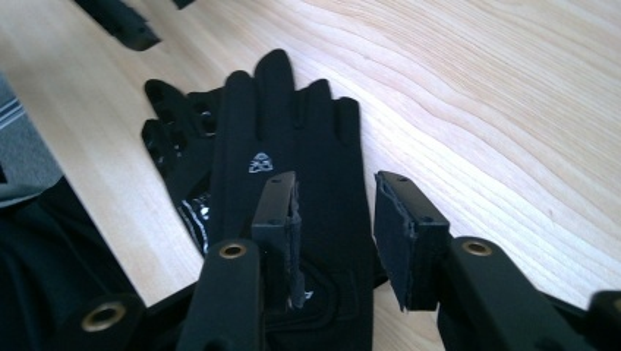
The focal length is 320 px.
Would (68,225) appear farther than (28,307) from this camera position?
Yes

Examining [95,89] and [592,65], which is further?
[95,89]

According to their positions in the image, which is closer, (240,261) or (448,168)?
(240,261)

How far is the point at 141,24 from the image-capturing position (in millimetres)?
177

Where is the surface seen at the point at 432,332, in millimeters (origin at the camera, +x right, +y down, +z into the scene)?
(68, 88, 176)

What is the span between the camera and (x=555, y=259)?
0.603ft

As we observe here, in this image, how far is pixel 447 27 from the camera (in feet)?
0.842

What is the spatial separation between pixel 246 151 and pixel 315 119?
0.050 metres

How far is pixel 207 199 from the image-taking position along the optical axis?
207 millimetres

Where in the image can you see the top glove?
(284, 167)

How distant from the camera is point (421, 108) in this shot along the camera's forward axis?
0.230m

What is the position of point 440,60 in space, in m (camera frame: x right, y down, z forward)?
(0.100, -0.088, 0.245)

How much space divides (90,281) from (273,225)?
0.734 ft

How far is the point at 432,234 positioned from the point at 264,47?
0.242m

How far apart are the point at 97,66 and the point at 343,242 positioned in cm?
27.0

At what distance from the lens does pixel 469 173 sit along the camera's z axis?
20.8cm

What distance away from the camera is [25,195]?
0.885 ft

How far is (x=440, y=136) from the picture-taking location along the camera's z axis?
220 millimetres
